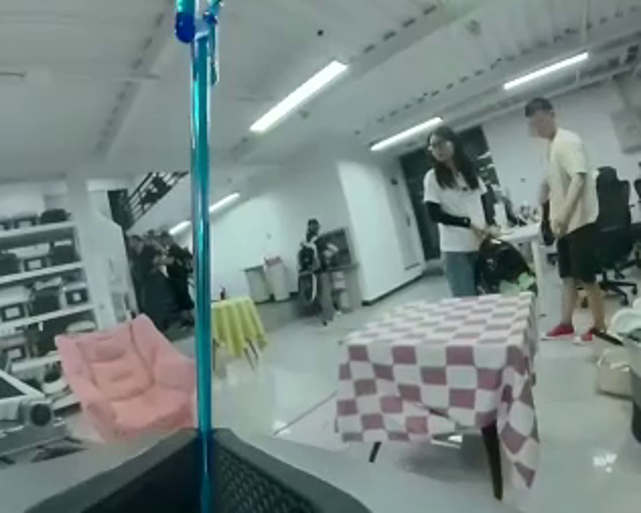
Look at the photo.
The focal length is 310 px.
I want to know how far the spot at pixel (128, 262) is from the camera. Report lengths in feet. approximately 15.6 feet
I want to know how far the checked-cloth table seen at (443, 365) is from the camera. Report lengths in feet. approximately 3.1 feet
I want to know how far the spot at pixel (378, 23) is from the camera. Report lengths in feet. approximately 8.8 feet
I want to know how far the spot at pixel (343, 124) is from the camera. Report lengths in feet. approximately 16.3 feet
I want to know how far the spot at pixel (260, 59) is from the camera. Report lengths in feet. approximately 8.9 feet
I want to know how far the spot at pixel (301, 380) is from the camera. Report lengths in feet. approximately 8.3 feet
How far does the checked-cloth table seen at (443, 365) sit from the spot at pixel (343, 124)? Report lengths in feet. approximately 15.5 feet
